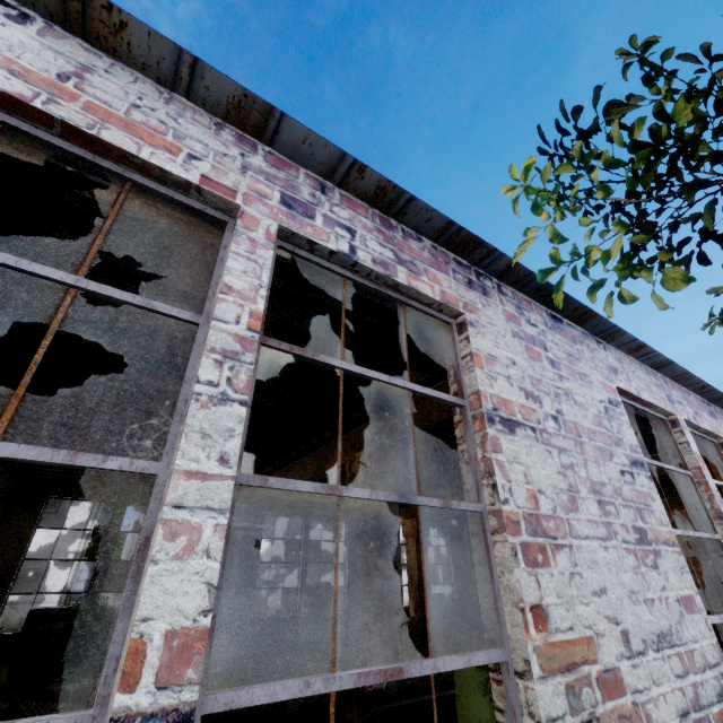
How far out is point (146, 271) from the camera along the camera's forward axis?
3.16 m

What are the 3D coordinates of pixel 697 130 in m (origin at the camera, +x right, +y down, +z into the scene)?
(1.75, -1.21, 1.89)

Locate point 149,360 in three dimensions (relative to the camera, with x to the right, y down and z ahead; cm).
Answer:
(-280, -1, 477)

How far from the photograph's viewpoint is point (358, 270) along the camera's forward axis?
272 cm

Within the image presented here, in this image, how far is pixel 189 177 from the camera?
82.7 inches

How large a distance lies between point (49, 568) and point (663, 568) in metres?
23.0

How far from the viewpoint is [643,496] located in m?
3.53

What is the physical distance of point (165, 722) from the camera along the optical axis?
1113mm

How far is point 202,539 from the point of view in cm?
137

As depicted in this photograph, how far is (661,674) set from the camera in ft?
8.27

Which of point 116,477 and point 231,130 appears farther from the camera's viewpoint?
point 116,477

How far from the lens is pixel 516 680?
6.54 ft

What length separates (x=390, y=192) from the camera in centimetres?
296

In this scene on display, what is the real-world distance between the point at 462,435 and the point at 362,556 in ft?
10.6

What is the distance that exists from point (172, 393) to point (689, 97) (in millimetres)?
5946

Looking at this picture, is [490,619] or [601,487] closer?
[490,619]

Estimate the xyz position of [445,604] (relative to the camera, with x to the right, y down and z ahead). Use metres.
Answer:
(3.33, 9.63, 14.30)

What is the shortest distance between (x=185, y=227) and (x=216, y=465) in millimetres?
2167

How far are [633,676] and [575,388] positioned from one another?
2.30 m

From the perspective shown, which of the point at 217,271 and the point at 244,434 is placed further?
the point at 217,271

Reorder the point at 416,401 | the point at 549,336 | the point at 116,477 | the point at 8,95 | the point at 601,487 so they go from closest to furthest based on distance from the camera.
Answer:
the point at 8,95 → the point at 601,487 → the point at 549,336 → the point at 416,401 → the point at 116,477

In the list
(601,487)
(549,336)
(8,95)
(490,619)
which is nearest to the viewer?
(8,95)

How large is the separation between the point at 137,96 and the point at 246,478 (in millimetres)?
2314
